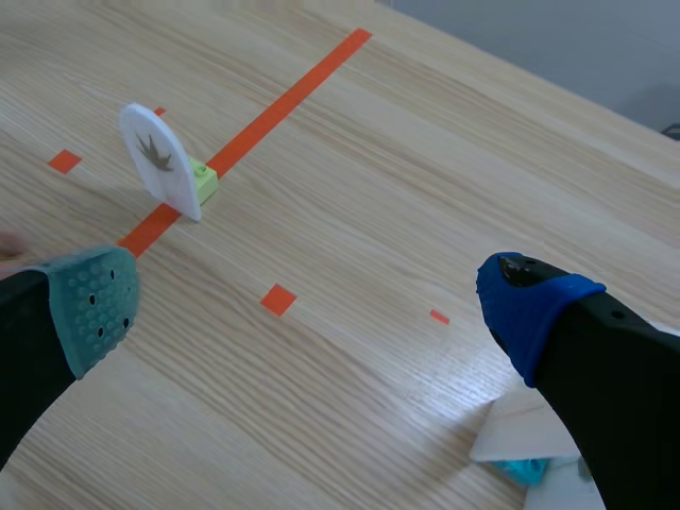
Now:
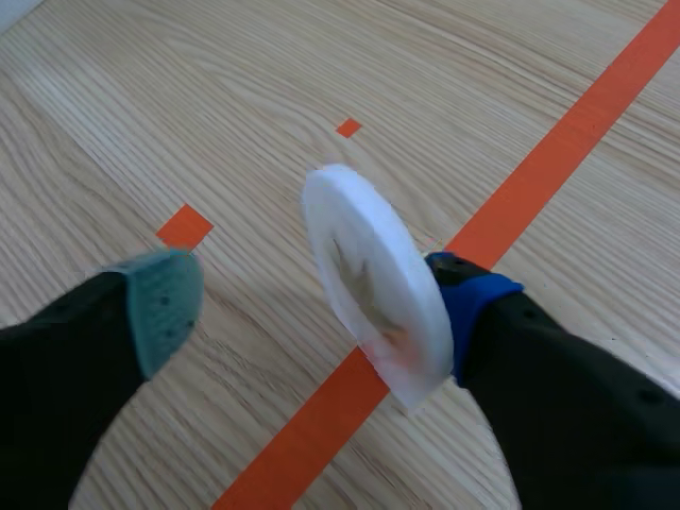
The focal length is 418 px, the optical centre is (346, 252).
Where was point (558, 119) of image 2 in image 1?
[268, 106]
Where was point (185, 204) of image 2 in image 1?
[64, 149]
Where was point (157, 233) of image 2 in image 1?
[48, 163]
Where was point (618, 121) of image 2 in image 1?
[296, 106]
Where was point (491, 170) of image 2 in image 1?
[233, 129]
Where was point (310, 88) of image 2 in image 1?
[137, 91]
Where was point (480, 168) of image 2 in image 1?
[227, 128]
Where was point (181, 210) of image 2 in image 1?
[62, 153]
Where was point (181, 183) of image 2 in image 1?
[60, 139]
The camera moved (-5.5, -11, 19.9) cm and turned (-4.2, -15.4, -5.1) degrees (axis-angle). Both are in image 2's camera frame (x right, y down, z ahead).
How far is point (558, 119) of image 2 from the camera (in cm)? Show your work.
Match in image 1: (268, 106)
Lens distortion: small
With the camera's turn undone = (268, 106) rotated by (4.2, 15.4, 5.1) degrees = (396, 71)
Parallax in x = 396 − 558 = -162 px
Pixels from centre = 396 − 346 = 50 px
Depth = (focal length × move right − pixels from centre × move ahead) / parallax = (418 × (-5.5) − 50 × 19.9) / (-162) = (-2299 − 995) / (-162) = -3294 / (-162) = 20.3 cm
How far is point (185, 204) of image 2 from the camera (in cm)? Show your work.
Match in image 1: (64, 149)
Lens distortion: small
With the camera's turn undone = (64, 149) rotated by (4.2, 15.4, 5.1) degrees = (211, 113)
Parallax in y = 113 − 204 = -91 px
Pixels from centre = 113 − 252 = -139 px
Depth = (focal length × move down − pixels from centre × move ahead) / parallax = (418 × (-11) − (-139) × 19.9) / (-91) = (-4598 − (-2766.1)) / (-91) = -1831.9 / (-91) = 20.1 cm
